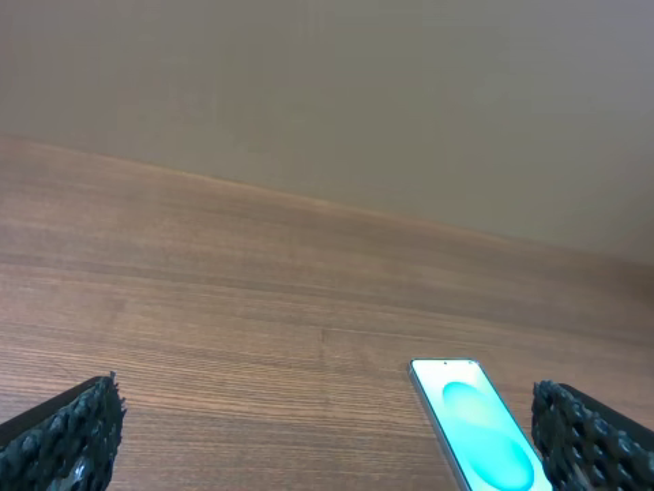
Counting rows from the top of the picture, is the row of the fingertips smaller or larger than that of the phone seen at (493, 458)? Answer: Smaller.
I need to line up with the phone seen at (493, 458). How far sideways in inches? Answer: 4.4 inches to the right.
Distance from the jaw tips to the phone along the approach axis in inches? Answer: 5.6 inches.
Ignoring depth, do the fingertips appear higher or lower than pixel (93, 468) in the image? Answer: Higher.
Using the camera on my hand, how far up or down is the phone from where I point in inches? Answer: 7.9 inches down.
